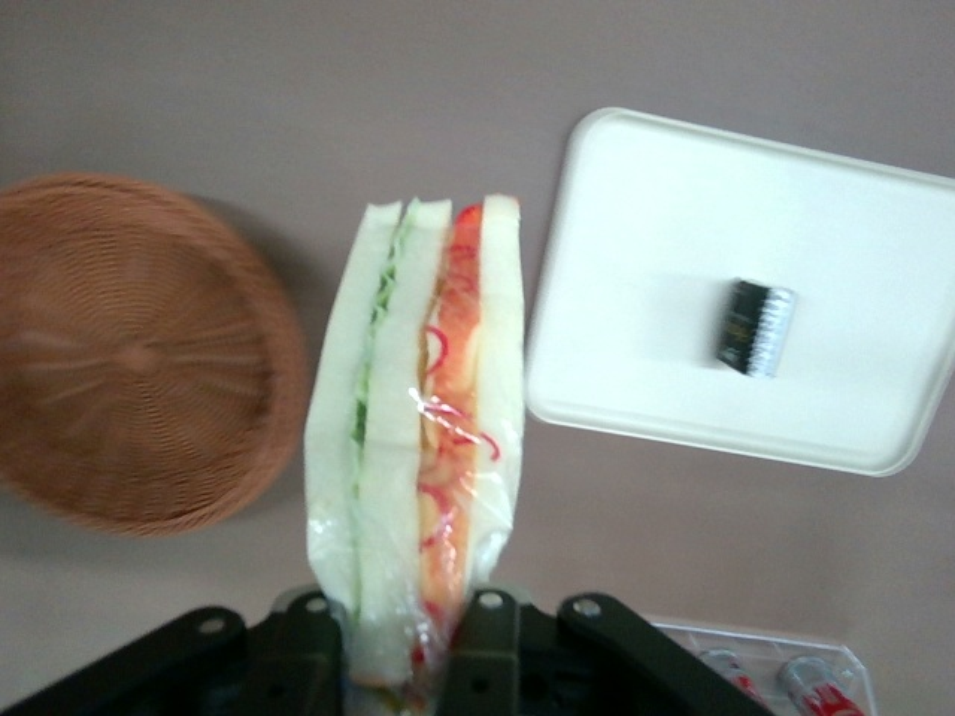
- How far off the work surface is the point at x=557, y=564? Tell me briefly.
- It's 0 cm up.
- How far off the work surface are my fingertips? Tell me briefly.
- I'd estimate 35 cm.
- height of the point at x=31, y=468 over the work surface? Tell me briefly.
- It's 4 cm up.
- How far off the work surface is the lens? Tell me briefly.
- It's 49 cm up.
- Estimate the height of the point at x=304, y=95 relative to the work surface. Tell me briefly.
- It's 0 cm up.
